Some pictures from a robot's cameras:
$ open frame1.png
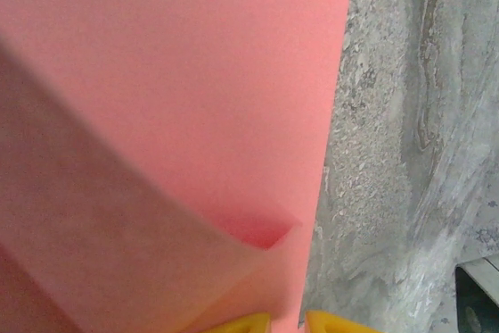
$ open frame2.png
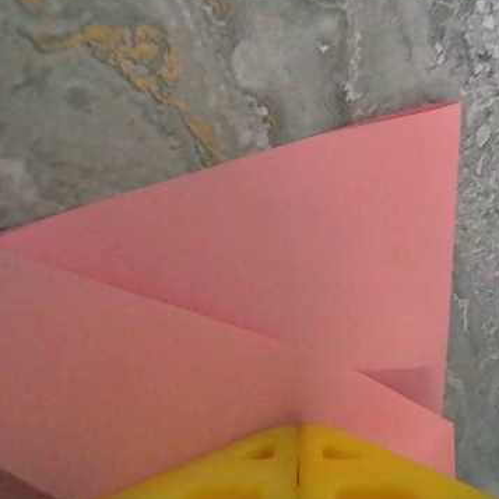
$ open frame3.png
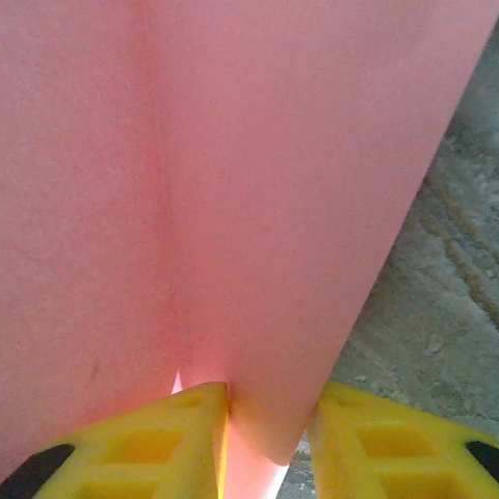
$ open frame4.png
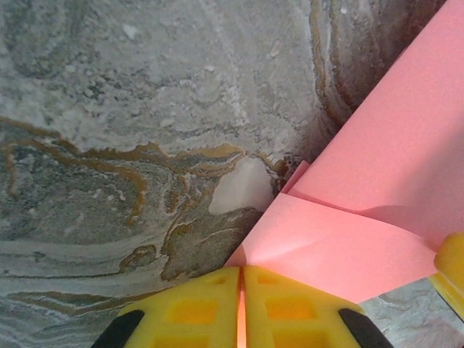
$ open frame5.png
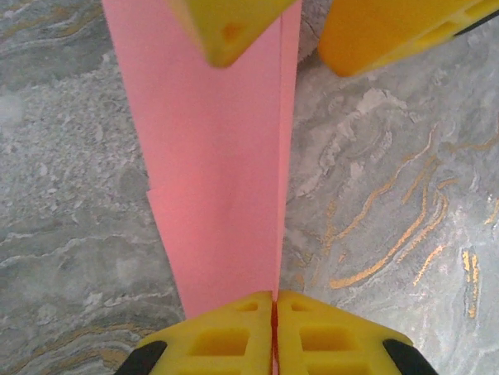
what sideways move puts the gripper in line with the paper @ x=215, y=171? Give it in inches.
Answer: left by 0.8 in
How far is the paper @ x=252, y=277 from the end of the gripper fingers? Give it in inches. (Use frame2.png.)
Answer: around 1.4 in
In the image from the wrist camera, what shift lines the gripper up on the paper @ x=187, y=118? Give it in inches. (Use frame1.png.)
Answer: left by 0.7 in and up by 2.3 in
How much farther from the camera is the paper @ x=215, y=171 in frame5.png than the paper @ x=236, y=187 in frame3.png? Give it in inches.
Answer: 1.4 in
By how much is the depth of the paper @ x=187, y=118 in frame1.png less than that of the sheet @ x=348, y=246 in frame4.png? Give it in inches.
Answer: 1.6 in
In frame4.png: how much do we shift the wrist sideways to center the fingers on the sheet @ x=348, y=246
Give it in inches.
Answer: right by 1.6 in
